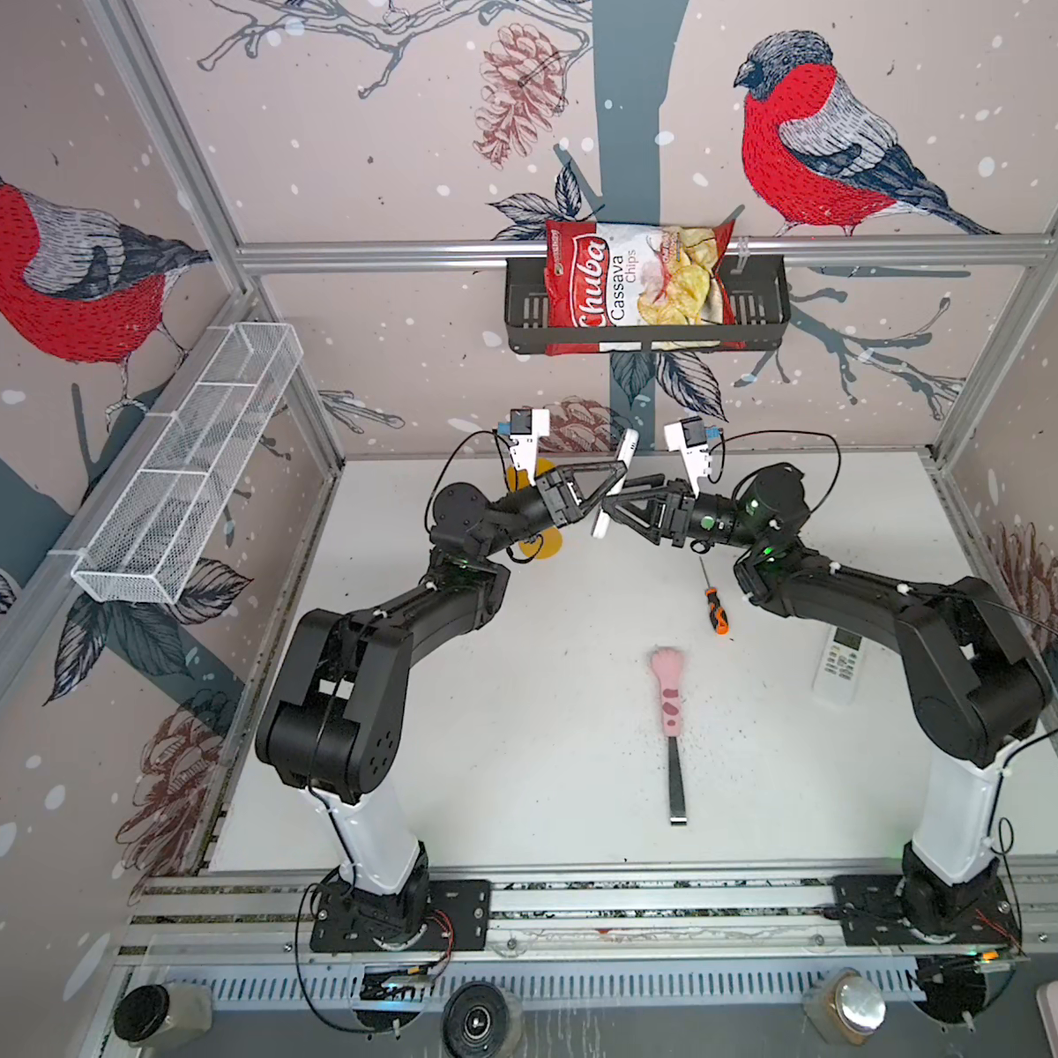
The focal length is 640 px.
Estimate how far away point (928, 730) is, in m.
0.547
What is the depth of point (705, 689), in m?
0.929
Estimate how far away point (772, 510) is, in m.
0.681
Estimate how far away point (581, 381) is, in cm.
115.5
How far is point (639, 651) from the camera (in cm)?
97.0
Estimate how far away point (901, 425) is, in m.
1.221
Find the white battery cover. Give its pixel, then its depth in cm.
(649, 641), 98.3 cm
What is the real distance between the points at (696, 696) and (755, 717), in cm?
8.6
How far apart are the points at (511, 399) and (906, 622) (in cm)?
84.6
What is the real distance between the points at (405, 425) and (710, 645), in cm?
70.6
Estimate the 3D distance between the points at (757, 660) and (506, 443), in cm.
49.3
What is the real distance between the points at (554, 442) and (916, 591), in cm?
81.9
